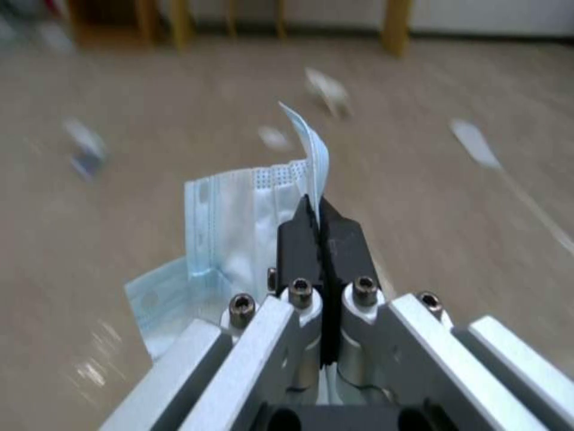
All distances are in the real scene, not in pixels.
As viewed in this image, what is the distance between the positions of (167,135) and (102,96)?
1.526 ft

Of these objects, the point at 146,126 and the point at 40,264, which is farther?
the point at 146,126

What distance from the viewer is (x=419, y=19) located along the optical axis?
2063 mm

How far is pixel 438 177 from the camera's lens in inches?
36.83

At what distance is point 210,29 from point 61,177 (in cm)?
147.7

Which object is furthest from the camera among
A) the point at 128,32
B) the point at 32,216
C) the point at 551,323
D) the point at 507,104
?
the point at 128,32

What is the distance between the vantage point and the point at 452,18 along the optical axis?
207.4cm

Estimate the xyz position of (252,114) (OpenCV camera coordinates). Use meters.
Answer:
(-0.142, -0.310, 1.199)

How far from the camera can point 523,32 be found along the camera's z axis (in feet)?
7.002

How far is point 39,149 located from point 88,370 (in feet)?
2.503

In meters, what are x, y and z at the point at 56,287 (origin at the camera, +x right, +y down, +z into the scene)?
(-0.485, 0.116, 0.609)

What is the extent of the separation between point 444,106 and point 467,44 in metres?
1.101

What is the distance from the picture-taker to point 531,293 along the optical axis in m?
0.640

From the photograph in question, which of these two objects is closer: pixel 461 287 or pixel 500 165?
pixel 461 287

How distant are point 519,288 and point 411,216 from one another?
265mm

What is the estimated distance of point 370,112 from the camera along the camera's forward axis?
124.8cm

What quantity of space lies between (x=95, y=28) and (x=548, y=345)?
2.201 meters

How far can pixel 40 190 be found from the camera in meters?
0.822

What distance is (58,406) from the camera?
46.0 centimetres

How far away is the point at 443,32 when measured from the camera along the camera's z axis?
82.99 inches

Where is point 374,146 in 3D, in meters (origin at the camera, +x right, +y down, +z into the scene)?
(0.316, -0.183, 1.052)

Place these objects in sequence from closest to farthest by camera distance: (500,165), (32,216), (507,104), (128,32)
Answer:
(32,216)
(500,165)
(507,104)
(128,32)

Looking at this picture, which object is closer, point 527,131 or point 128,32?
point 527,131
